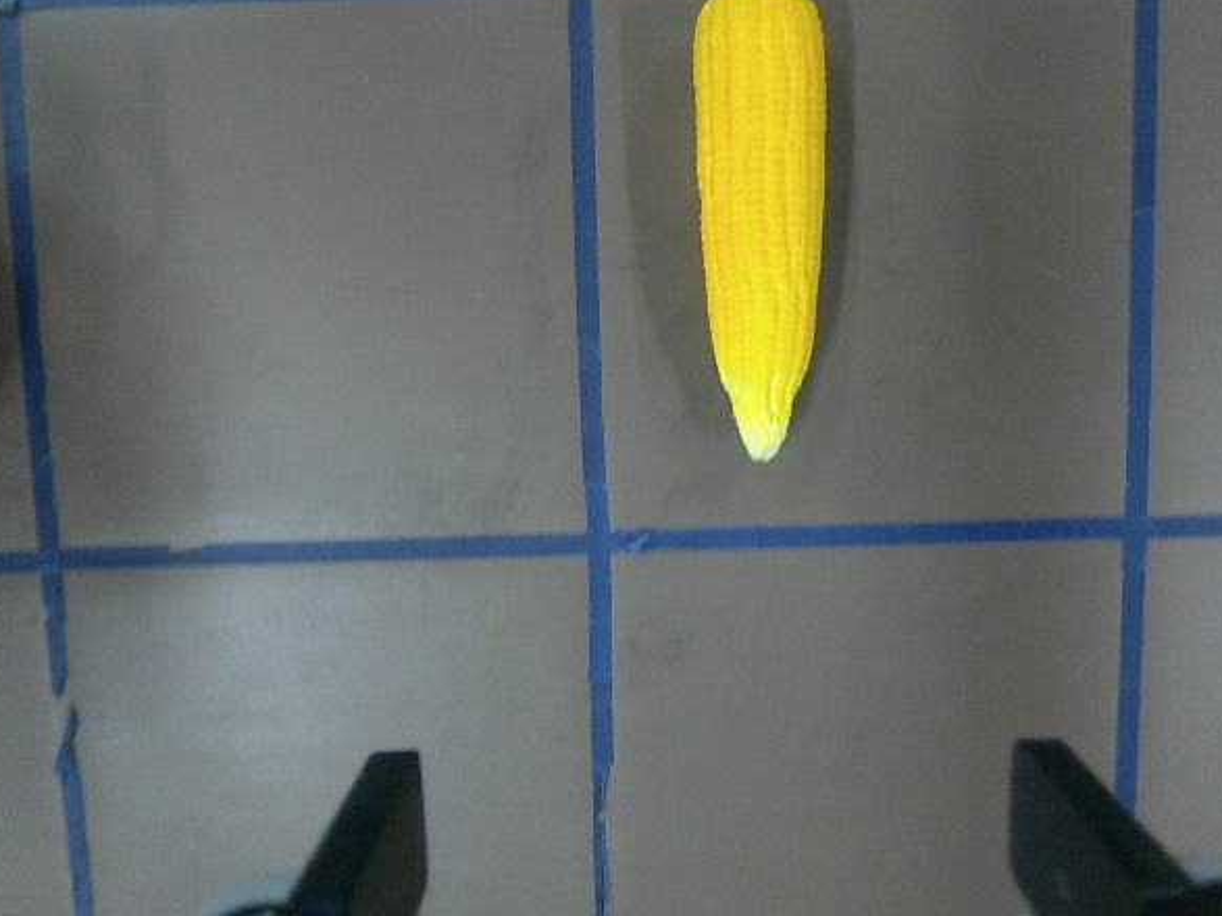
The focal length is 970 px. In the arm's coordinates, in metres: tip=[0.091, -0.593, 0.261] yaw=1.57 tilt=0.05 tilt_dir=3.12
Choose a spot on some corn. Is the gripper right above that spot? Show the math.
Corn: at (756, 30)
Where the gripper would land: (672, 521)
Error right in the picture: about 0.034 m
Error up in the picture: about 0.192 m
Picture right, in the arm's axes = (cos(yaw), sin(yaw)) = (cos(1.57), sin(1.57)) = (0.001, 1.000)
Picture up, in the arm's axes = (-sin(yaw), cos(yaw)) = (-1.000, 0.001)
Move = error right * picture right + error up * picture up = 0.034 * (0.001, 1.000) + 0.192 * (-1.000, 0.001) = (-0.192, 0.034) m
New position = tip + move = (0.091, -0.593) + (-0.192, 0.034) = (-0.101, -0.559) m
Distance to move = sqrt((-0.192)^2 + 0.034^2) = 0.195 m
Lined up (within 0.02 m)? 0.195 >= 0.02, so no
